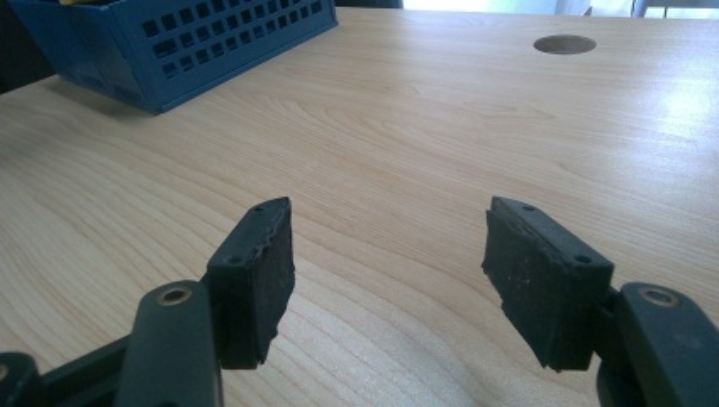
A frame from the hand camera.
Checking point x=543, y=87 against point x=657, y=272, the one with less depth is point x=657, y=272.
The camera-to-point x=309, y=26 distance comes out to 44cm.
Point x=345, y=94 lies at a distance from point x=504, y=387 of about 25cm.
